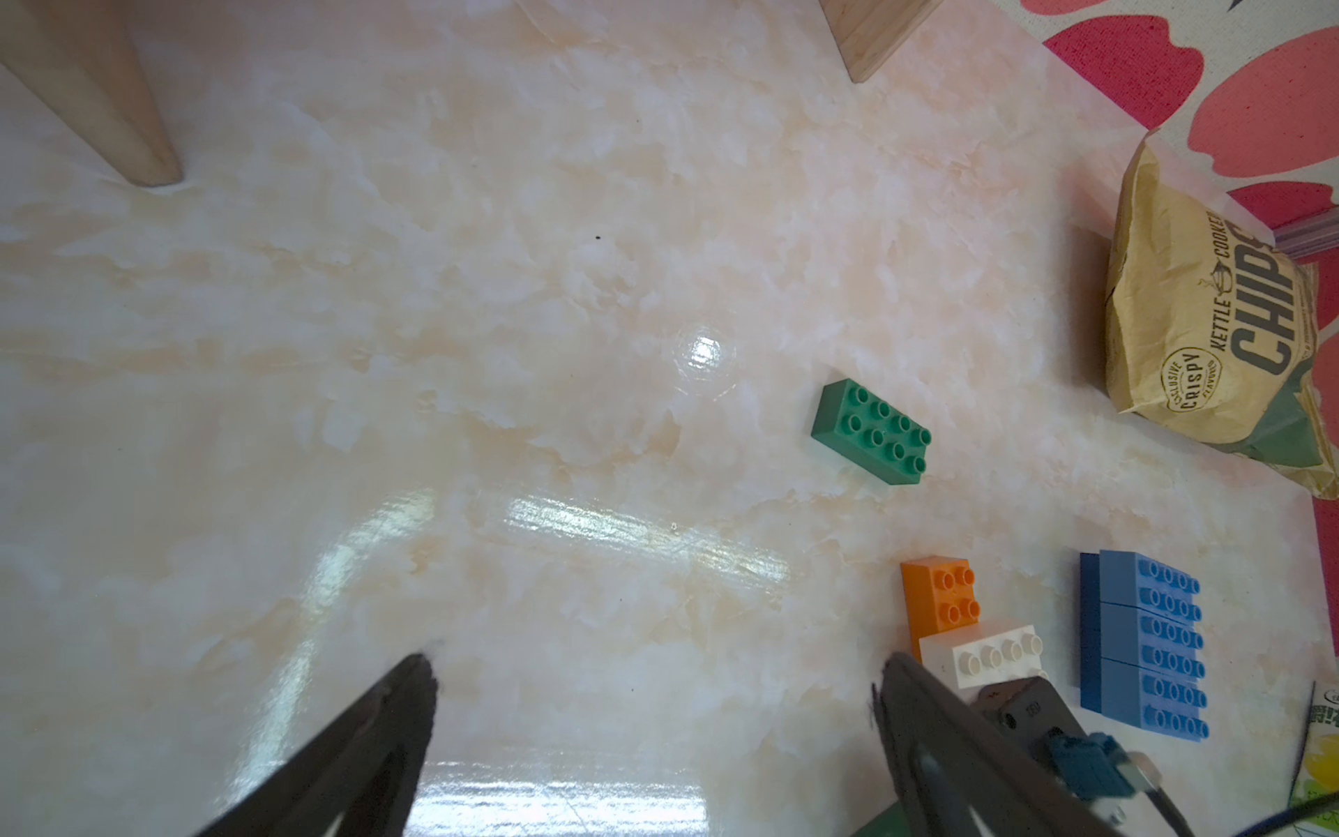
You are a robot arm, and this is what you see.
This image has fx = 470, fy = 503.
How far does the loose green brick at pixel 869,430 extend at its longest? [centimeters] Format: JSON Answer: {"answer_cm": 6.8}
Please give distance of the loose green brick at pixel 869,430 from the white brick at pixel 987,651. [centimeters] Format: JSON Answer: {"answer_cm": 11.8}
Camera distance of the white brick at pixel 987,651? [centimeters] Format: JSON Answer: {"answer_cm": 23.8}
